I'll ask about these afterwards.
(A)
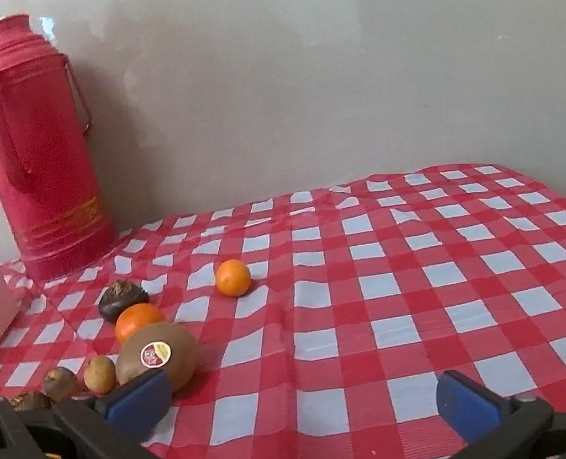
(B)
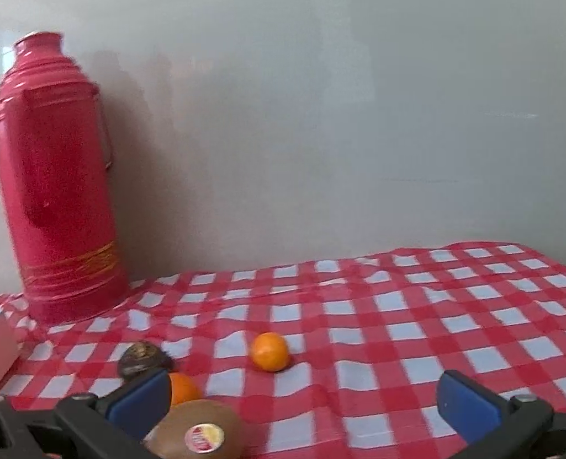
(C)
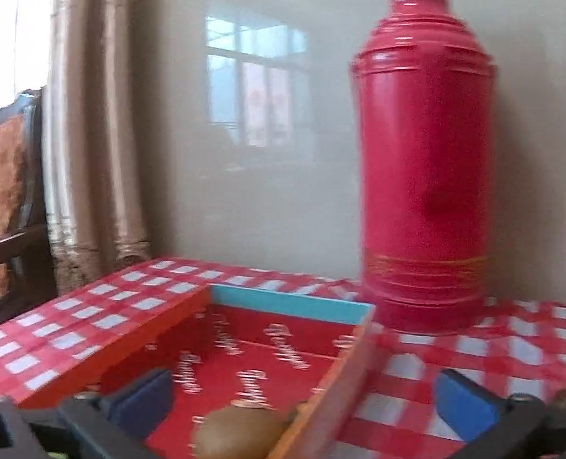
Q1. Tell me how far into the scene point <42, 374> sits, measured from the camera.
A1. 32.9 cm

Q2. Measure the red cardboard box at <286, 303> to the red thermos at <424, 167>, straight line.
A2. 17.1 cm

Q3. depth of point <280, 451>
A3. 16.9 cm

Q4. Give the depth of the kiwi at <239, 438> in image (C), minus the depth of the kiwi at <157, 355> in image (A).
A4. -3.2 cm

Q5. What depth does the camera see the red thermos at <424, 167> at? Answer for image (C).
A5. 34.2 cm

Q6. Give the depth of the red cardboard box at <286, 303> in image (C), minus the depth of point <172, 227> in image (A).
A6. -18.7 cm

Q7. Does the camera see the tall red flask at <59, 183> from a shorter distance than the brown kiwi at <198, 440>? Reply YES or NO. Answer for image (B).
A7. NO

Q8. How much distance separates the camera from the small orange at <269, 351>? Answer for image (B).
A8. 30.8 cm

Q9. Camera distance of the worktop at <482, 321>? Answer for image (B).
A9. 34.9 cm

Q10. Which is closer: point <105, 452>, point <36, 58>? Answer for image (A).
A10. point <105, 452>

